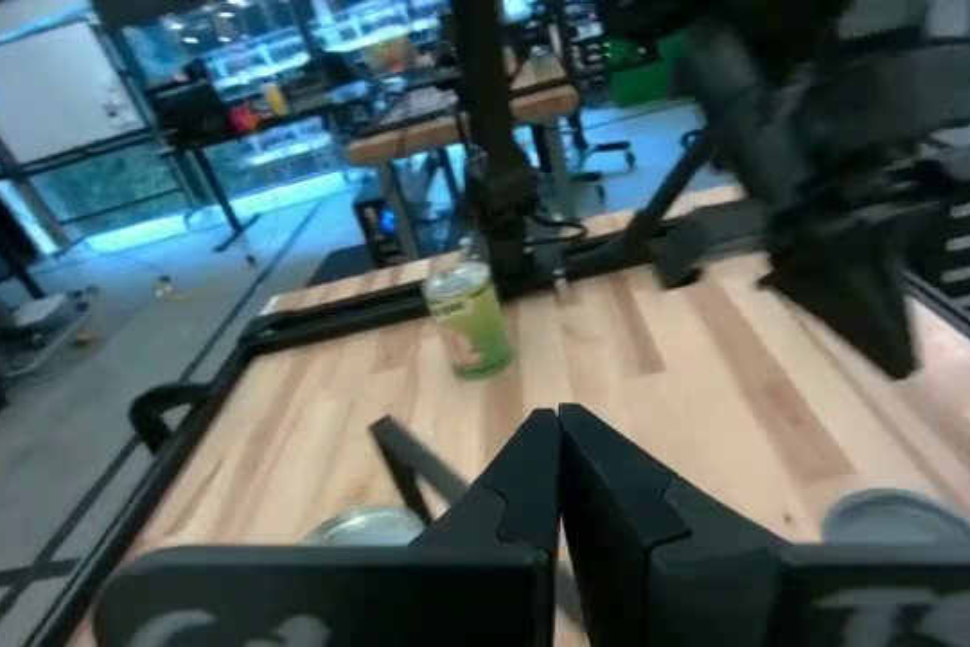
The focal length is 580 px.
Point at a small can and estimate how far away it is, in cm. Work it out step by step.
Pixel: (460, 295)
Endpoints: (451, 267), (487, 374)
Size in pixels = sqrt((487 - 451)**2 + (374 - 267)**2) = 113 px
Physical size ~ 11.4 cm
Distance = focal length * physical size / size in pixels = 580 * 11.4 / 113 = 58.5 cm
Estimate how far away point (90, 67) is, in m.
4.33
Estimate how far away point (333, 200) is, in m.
4.82
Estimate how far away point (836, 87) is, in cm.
26.2
